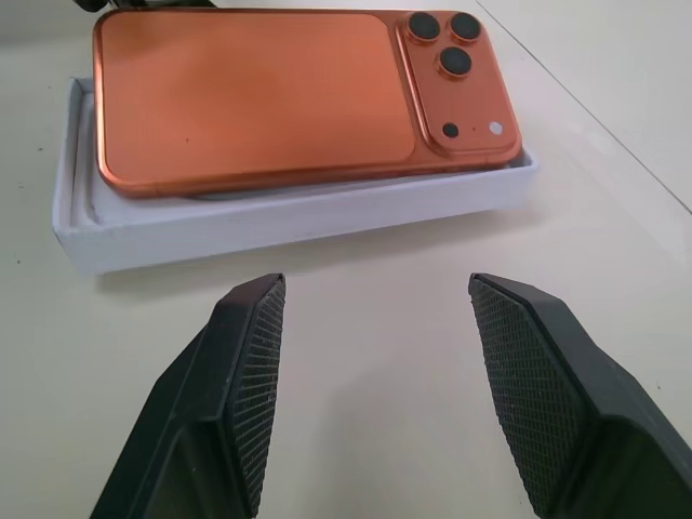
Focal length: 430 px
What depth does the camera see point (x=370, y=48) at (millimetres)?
~175mm.

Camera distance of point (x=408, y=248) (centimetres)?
~17.4cm.

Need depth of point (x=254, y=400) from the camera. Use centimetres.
~6.9cm.

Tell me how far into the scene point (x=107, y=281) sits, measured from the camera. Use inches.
~5.8in.

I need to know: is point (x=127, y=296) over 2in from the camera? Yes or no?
Yes.

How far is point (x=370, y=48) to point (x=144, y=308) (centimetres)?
~13.4cm.

